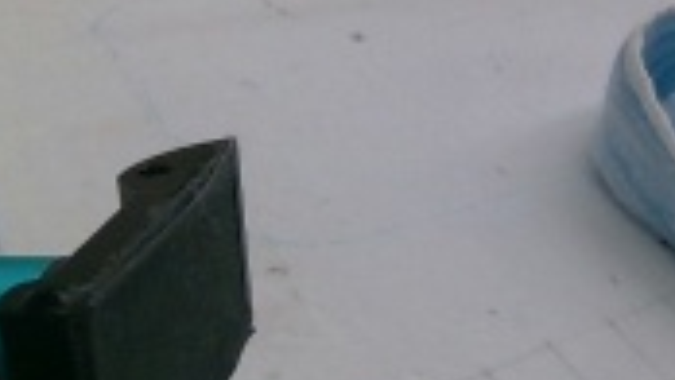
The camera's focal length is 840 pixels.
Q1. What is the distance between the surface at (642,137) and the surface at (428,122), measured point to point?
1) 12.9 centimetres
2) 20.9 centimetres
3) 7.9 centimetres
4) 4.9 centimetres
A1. 3) 7.9 centimetres

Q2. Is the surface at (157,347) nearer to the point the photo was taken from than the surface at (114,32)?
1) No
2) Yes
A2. 2) Yes

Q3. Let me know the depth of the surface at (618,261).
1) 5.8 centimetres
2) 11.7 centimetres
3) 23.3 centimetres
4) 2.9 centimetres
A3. 3) 23.3 centimetres

